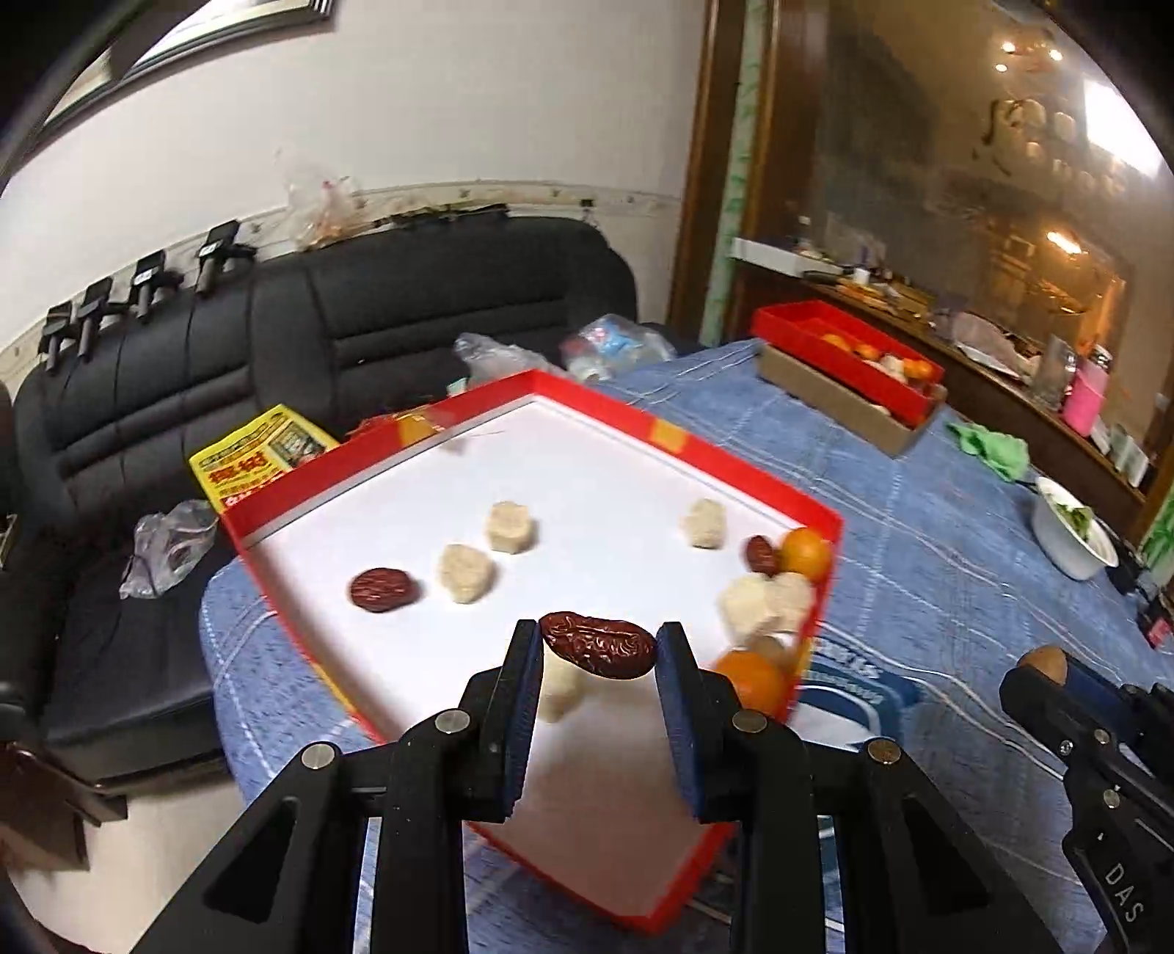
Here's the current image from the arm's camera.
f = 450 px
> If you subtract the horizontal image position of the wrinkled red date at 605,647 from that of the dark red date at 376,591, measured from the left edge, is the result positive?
no
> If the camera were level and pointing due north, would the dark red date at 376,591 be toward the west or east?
west
